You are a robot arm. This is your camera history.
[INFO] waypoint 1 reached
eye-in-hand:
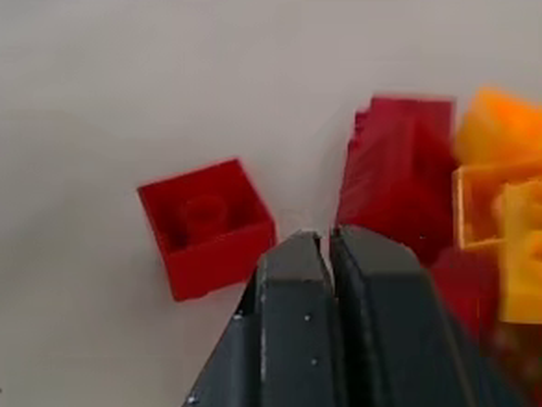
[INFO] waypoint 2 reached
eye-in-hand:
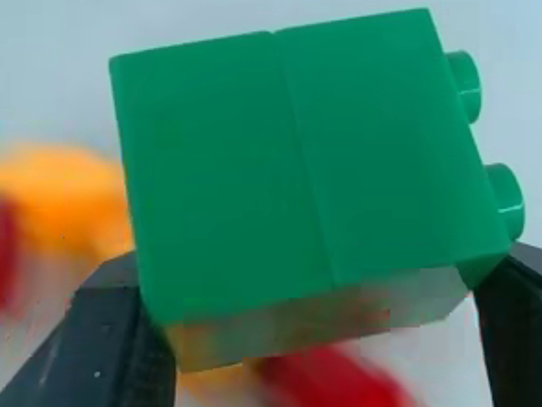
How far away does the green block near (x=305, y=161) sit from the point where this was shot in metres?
0.081 m.
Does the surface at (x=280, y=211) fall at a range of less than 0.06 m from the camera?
No.
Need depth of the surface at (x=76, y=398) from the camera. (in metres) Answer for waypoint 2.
0.063 m.
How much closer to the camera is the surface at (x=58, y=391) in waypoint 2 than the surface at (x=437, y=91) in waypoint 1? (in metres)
0.180 m.
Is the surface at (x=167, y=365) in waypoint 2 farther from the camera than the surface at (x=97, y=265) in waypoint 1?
No.
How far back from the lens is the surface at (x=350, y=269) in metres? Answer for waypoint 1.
0.079 m.
